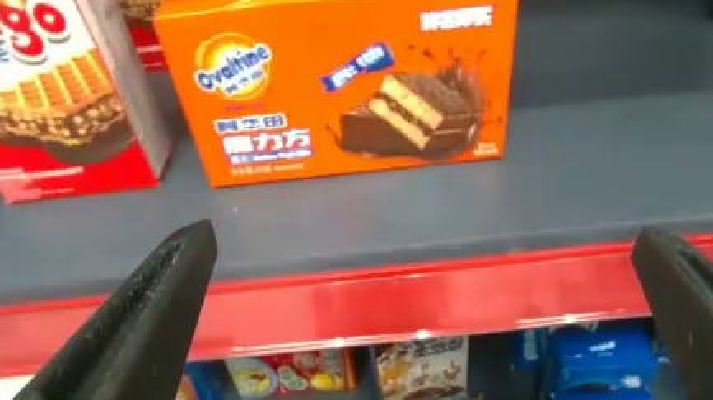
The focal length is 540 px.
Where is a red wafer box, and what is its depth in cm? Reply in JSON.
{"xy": [7, 37], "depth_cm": 25.7}
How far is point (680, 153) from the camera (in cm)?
31.5
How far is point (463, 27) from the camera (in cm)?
26.2
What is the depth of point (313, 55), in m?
0.265
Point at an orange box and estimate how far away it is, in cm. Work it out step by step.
Location: (340, 69)
Opposite edges: (176, 89), (511, 56)
Apparent size = √((511 - 176)² + (89 - 56)²) = 337 px
Physical size ≈ 17.0 cm
Distance = focal length · physical size / apparent size = 540 · 17.0 / 337 = 27.2 cm
